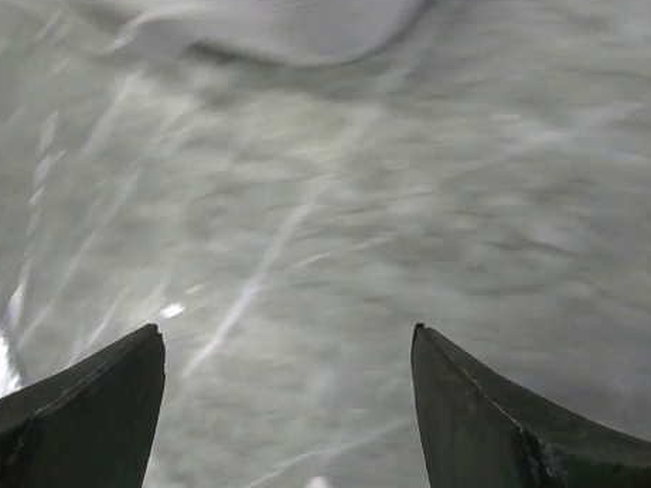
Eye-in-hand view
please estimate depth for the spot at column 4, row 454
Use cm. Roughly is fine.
7
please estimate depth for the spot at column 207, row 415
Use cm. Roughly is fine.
26
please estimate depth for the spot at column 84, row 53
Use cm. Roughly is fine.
27
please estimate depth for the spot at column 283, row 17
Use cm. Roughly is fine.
19
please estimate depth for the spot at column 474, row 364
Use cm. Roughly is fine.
11
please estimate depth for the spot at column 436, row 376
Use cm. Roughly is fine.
12
